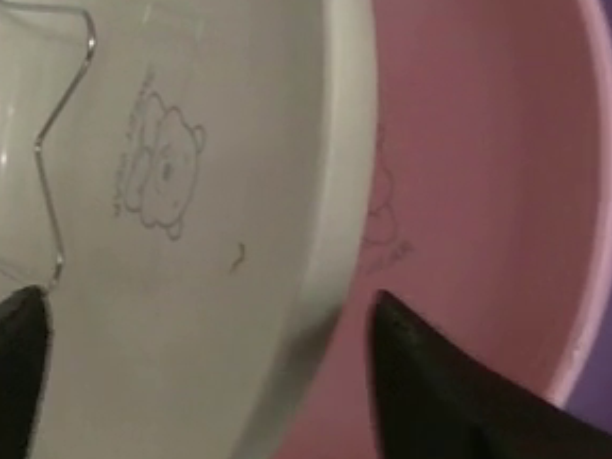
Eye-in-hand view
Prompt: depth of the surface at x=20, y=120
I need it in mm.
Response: I'd estimate 268 mm.

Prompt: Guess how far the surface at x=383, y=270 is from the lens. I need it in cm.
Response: The depth is 23.8 cm.

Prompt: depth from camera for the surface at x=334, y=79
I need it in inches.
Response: 5.2 in.

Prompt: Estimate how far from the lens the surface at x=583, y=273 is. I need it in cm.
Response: Somewhere near 16.5 cm.

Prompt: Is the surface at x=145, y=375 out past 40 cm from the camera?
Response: no

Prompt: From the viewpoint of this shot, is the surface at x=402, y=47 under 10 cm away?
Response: no

